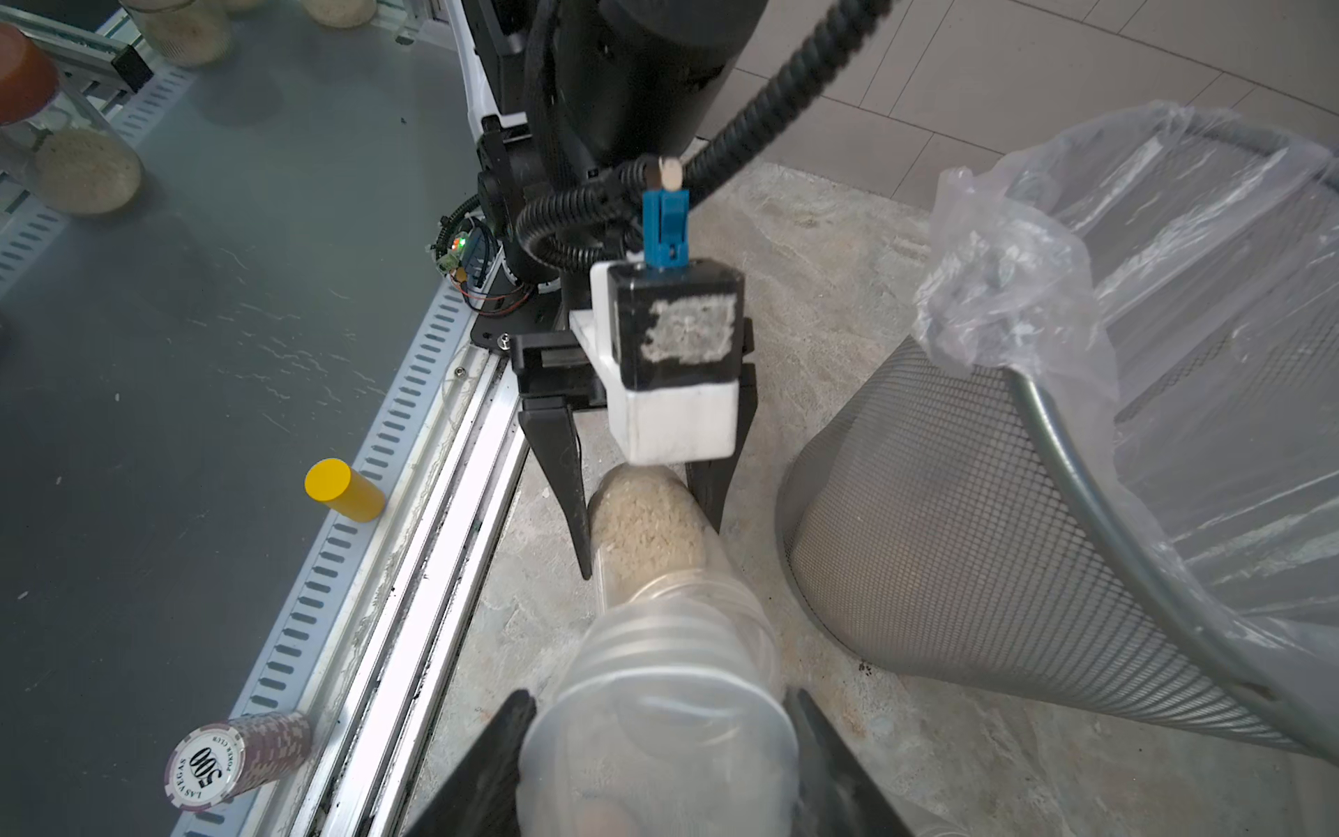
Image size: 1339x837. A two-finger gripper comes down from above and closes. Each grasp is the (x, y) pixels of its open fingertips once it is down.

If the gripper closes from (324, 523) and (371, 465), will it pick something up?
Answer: Yes

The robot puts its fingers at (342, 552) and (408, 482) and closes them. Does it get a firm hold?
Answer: No

